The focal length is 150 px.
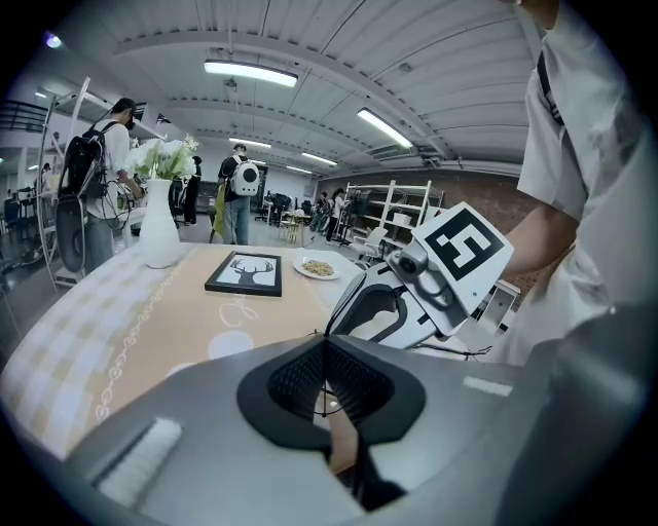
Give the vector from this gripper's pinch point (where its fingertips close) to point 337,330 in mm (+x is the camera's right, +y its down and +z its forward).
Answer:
(8, 24, 48)

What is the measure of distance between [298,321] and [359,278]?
13.8 cm

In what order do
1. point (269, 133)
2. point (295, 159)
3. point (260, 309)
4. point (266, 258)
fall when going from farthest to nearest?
point (295, 159)
point (269, 133)
point (266, 258)
point (260, 309)

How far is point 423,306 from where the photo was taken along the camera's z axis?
0.422 feet

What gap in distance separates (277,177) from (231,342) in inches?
235.26

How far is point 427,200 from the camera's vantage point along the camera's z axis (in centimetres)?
264.6

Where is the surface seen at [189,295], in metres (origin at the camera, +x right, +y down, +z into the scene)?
(-0.247, 0.068, 0.231)

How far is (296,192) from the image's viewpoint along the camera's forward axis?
5.23 metres

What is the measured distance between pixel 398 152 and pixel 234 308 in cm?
434.3

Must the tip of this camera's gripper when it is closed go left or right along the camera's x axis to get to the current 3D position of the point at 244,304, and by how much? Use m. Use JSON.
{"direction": "left", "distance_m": 0.150}

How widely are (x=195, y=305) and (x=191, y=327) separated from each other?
52 mm

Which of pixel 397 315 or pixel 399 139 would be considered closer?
pixel 397 315

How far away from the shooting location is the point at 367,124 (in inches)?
101.24

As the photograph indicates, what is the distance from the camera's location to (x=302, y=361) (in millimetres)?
79

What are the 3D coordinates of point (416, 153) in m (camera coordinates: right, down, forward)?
(2.134, -2.395, 2.771)

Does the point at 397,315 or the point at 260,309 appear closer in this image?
the point at 260,309

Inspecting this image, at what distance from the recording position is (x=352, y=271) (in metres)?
0.52

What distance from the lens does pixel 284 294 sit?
31.7 centimetres

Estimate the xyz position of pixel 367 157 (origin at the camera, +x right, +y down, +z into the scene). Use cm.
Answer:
(134.1, -303.4, 402.7)

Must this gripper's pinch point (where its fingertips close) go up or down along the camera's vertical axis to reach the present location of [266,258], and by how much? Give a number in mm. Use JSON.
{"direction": "up", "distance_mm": 55}

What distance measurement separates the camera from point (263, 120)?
288.3 cm

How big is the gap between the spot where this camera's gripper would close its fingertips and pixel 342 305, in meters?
0.07

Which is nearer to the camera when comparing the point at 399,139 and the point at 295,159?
the point at 399,139

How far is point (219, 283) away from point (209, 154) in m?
6.22

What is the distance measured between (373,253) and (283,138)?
13.692 ft

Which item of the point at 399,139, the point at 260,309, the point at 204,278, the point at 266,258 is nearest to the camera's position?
the point at 260,309

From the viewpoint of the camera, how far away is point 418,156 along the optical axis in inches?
110.15
